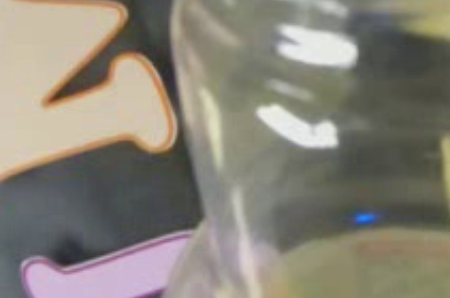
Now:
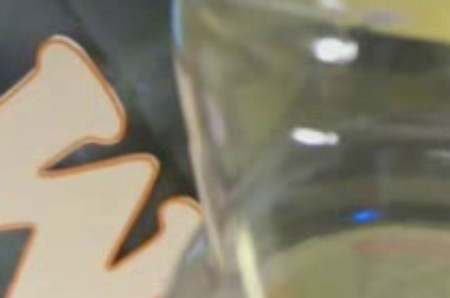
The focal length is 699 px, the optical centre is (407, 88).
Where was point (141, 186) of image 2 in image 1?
[103, 32]
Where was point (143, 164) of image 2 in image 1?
[112, 12]
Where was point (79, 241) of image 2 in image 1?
[26, 70]
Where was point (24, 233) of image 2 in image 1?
out of view
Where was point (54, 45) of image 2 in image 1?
out of view
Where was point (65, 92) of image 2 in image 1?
out of view
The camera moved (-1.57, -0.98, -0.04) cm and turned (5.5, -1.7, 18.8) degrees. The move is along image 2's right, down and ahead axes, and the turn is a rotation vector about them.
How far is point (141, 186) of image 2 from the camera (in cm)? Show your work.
Match in image 1: (103, 32)
Lens distortion: too large to triangulate
Depth ≈ 72.0 cm
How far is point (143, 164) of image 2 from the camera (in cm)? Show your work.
Match in image 1: (112, 12)
Lens distortion: too large to triangulate
Depth ≈ 72.1 cm
